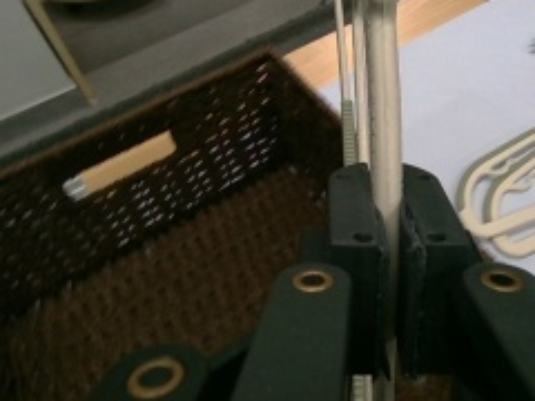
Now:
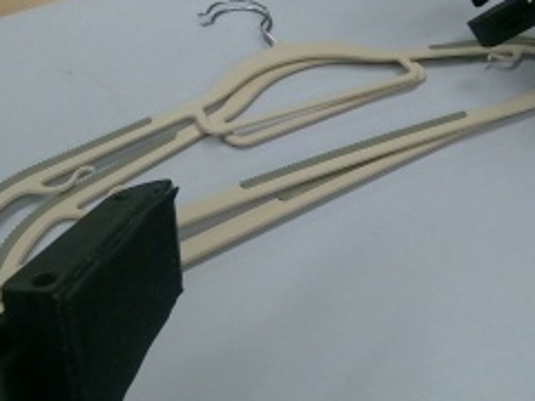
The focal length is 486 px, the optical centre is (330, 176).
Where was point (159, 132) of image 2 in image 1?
out of view
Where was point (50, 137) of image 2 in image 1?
[471, 137]
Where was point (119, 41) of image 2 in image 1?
[480, 67]
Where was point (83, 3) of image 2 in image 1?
[440, 35]
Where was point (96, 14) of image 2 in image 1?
[454, 45]
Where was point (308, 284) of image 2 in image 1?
out of view
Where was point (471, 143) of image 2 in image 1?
out of view
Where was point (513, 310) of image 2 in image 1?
out of view
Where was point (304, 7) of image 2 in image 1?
out of view
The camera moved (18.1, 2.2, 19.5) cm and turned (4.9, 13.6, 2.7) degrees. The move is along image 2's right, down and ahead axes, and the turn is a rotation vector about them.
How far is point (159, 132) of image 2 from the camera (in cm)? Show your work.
Same point in image 1: out of view, so can't triangulate
Estimated depth ≈ 28.3 cm
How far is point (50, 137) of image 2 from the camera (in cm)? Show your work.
Same point in image 1: (471, 137)
Lens distortion: small
Without the rotation = (471, 137) rotated by (-4.9, -13.6, -2.7) degrees = (351, 176)
Shift in x = 351 - 50 = 301 px
Pixels from centre = 351 - 330 = 21 px
Depth = (focal length · move right - pixels from centre · move ahead) / shift = (486 · 18.1 - 21 · 19.5) / 301 = (8796.6 - 409.5) / 301 = 8387.1 / 301 = 27.9 cm
